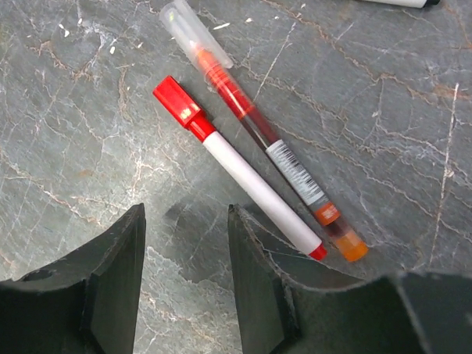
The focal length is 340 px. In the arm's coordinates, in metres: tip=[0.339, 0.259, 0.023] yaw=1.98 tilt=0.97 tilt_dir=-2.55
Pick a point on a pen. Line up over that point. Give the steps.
Pen: at (170, 93)
Going straight down, the gripper lands at: (194, 209)
Offset right in the picture: about -0.009 m
Offset up in the picture: about 0.054 m
Picture right, in the arm's axes = (cos(yaw), sin(yaw)) = (cos(1.98), sin(1.98)) = (-0.398, 0.917)
Picture up, in the arm's axes = (-sin(yaw), cos(yaw)) = (-0.917, -0.398)
Move = offset right * picture right + offset up * picture up = -0.009 * (-0.398, 0.917) + 0.054 * (-0.917, -0.398) = (-0.046, -0.030) m
Goal = tip + move = (0.339, 0.259) + (-0.046, -0.030) = (0.293, 0.229) m
Distance to move = sqrt((-0.046)^2 + (-0.030)^2) = 0.055 m
Already lined up (within 0.02 m)? 0.055 >= 0.02, so no
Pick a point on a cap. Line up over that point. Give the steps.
Cap: at (181, 23)
Going straight down, the gripper lands at: (194, 209)
Offset right in the picture: about -0.005 m
Offset up in the picture: about 0.089 m
Picture right, in the arm's axes = (cos(yaw), sin(yaw)) = (cos(1.98), sin(1.98)) = (-0.398, 0.917)
Picture up, in the arm's axes = (-sin(yaw), cos(yaw)) = (-0.917, -0.398)
Move = offset right * picture right + offset up * picture up = -0.005 * (-0.398, 0.917) + 0.089 * (-0.917, -0.398) = (-0.080, -0.040) m
Goal = tip + move = (0.339, 0.259) + (-0.080, -0.040) = (0.259, 0.219) m
Distance to move = sqrt((-0.080)^2 + (-0.040)^2) = 0.089 m
Already lined up (within 0.02 m)? 0.089 >= 0.02, so no
